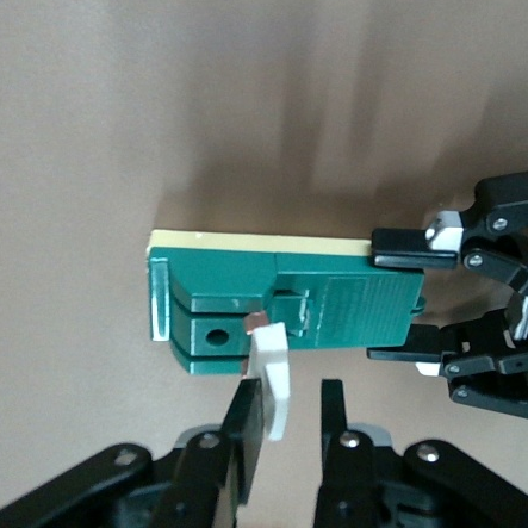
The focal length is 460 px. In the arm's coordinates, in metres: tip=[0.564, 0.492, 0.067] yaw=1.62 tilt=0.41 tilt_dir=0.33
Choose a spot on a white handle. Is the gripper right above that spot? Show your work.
White handle: pixel (273, 378)
Where the gripper would land: (284, 331)
Error right in the image ≈ -0.006 m
Error up in the image ≈ 0.019 m (measured in the arm's xy plane; from this camera angle, the point appears below the landing spot)
Image right, in the arm's axes = (cos(yaw), sin(yaw)) = (cos(1.62), sin(1.62)) = (-0.049, 0.999)
Image up, in the arm's axes = (-sin(yaw), cos(yaw)) = (-0.999, -0.049)
Move = error right * image right + error up * image up = -0.006 * (-0.049, 0.999) + 0.019 * (-0.999, -0.049) = (-0.019, -0.007) m
Target = tip + move = (0.564, 0.492) + (-0.019, -0.007) = (0.545, 0.485) m
Distance to move = sqrt((-0.019)^2 + (-0.007)^2) = 0.02025 m
Lined up (within 0.02 m)? 0.02025 >= 0.02, so no
